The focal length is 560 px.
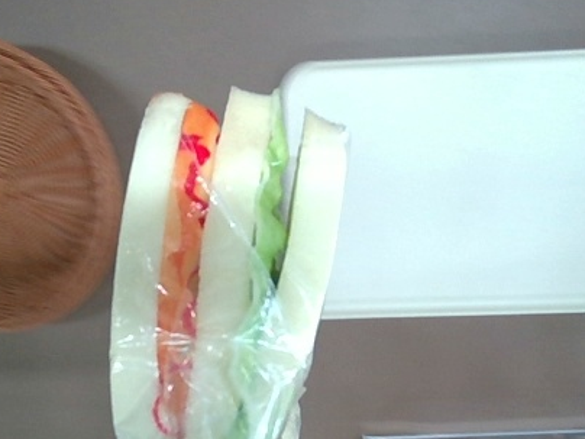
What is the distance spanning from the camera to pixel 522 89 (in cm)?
57.2

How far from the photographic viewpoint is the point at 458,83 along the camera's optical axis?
57.1 cm

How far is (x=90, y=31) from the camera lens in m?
0.562

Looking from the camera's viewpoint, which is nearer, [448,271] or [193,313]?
[193,313]

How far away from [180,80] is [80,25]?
111mm

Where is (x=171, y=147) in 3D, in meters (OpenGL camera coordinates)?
(-0.029, 0.017, -0.133)

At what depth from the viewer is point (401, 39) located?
1.852 feet

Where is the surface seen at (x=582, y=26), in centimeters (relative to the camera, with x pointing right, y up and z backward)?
(27.3, 18.1, -56.2)

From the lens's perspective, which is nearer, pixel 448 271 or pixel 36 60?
pixel 36 60

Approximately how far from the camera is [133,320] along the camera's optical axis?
0.114 metres

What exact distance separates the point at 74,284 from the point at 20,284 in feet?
0.241

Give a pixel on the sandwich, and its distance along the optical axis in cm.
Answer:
[220,332], 11.5 cm

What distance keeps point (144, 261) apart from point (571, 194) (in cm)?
57.1

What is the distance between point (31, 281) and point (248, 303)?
1.799 ft

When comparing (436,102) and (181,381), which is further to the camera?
(436,102)

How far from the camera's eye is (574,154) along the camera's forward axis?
585 mm

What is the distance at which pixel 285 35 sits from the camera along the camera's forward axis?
56.4cm

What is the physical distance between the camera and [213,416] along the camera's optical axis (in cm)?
10.9
